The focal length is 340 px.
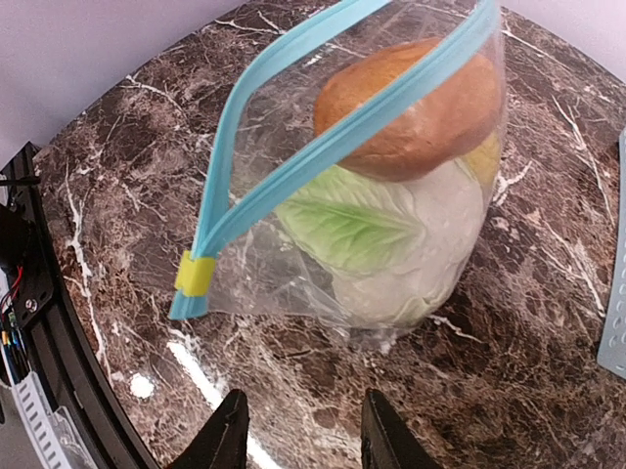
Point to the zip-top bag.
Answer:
[293, 264]

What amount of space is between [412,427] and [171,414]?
0.17m

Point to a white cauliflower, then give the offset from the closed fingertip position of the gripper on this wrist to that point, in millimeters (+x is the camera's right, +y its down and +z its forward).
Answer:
(430, 243), offset (62, -48, 64)

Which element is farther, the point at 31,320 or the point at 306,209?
the point at 31,320

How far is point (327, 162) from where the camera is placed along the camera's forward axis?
0.10 m

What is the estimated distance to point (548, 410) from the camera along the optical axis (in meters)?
0.18

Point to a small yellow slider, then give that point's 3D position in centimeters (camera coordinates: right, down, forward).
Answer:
(196, 274), at (-3.6, 1.3, 10.9)

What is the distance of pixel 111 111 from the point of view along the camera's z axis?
0.38m

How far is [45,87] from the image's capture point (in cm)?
36.3

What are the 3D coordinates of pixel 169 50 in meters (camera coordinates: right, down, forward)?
(-0.200, -0.277, 0.422)

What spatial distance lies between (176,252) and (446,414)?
0.24 meters

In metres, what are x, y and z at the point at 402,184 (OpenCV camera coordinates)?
(0.042, -0.022, 0.139)

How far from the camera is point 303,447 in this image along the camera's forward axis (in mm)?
195

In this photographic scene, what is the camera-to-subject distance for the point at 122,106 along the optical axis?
0.38m

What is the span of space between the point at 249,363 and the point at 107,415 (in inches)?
5.41

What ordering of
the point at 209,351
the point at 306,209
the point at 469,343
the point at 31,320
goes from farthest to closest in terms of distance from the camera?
1. the point at 31,320
2. the point at 209,351
3. the point at 469,343
4. the point at 306,209

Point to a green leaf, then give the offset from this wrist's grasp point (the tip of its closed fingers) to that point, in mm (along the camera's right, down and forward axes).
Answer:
(342, 221), offset (17, -58, 59)

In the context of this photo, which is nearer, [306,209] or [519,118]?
[306,209]

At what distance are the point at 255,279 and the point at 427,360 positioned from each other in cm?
13.9

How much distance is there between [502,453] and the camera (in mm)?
171

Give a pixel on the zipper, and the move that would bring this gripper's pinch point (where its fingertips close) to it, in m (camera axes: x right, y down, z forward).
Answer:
[372,123], offset (0.020, -0.085, 0.001)

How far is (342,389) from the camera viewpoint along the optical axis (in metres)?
0.21
